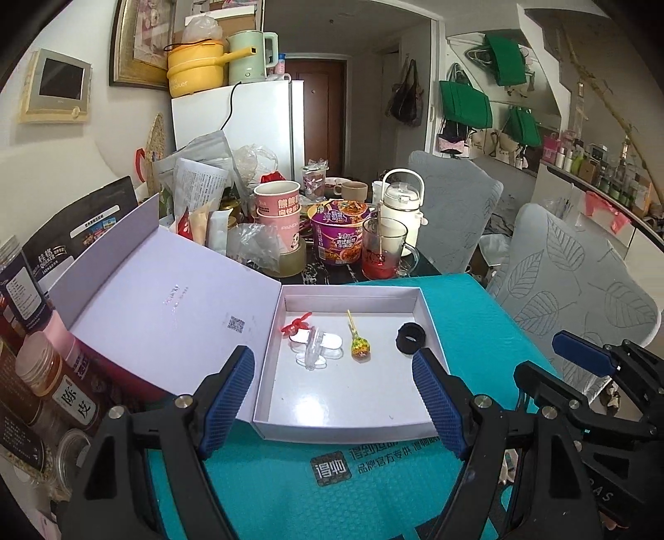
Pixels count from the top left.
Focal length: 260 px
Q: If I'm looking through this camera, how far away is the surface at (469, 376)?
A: Close to 318 millimeters.
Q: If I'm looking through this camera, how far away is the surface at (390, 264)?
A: Close to 481 millimeters.
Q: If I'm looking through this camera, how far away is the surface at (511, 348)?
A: Close to 346 millimeters.
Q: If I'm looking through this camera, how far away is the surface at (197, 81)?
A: Close to 599 millimeters.
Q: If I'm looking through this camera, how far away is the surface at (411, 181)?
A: Close to 897 millimeters.
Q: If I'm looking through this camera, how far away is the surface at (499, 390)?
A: Close to 291 millimeters.
